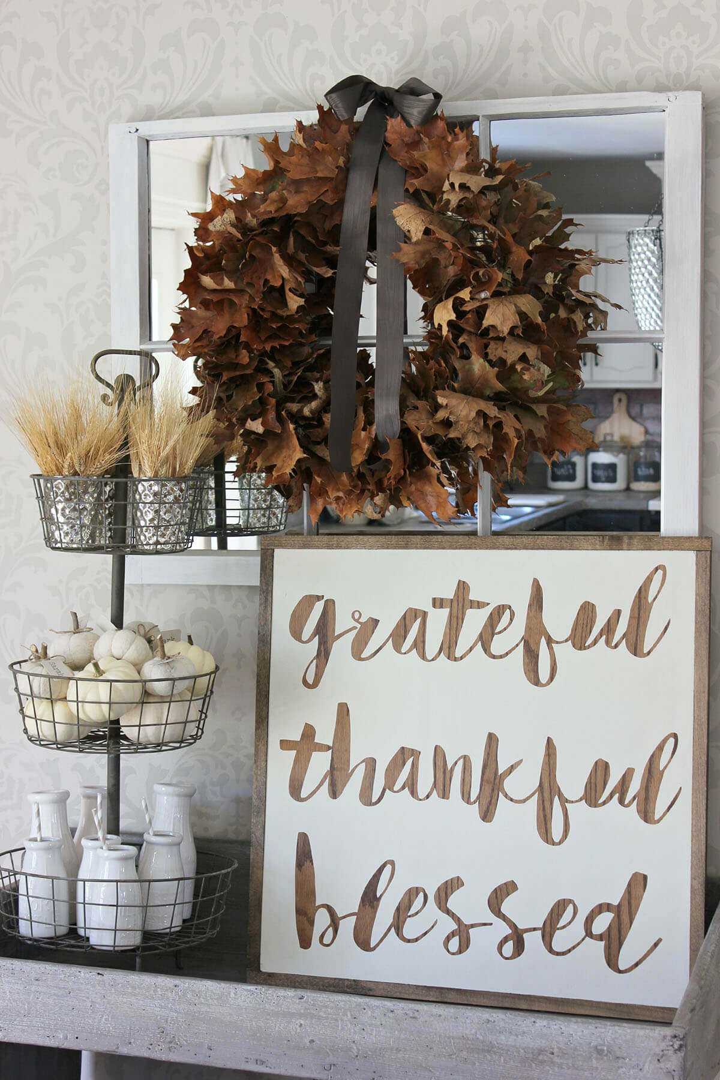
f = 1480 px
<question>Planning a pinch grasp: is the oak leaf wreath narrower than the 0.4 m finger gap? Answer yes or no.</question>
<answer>No.</answer>
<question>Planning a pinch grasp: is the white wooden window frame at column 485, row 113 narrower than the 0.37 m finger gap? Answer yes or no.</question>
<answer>No.</answer>
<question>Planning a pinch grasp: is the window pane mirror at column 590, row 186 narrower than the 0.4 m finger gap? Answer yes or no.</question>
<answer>No.</answer>
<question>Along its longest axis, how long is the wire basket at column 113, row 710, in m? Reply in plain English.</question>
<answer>I make the wire basket at column 113, row 710 about 0.25 m.</answer>
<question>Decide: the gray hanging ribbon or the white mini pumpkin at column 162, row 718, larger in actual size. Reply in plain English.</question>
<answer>The gray hanging ribbon, by longest dimension.</answer>
